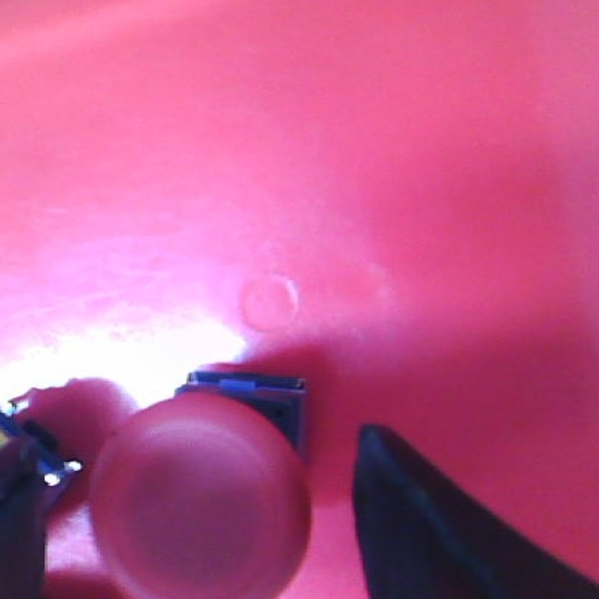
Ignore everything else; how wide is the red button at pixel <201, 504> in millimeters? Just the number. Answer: 38
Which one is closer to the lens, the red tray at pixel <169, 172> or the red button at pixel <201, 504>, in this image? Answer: red button
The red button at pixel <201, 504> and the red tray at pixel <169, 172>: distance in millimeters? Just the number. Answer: 107
